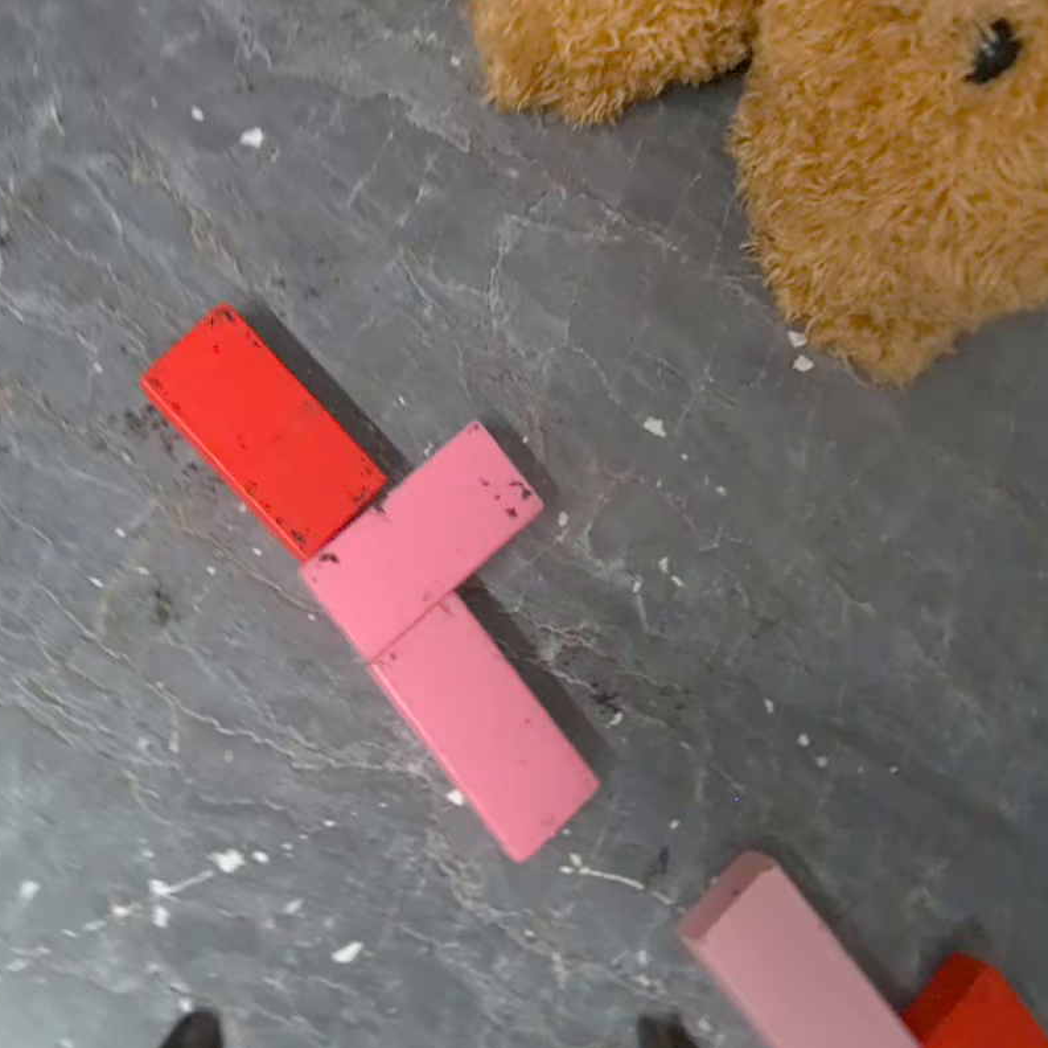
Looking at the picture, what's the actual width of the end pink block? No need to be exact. 29 mm
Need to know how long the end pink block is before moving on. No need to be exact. 60 mm
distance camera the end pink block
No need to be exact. 226 mm
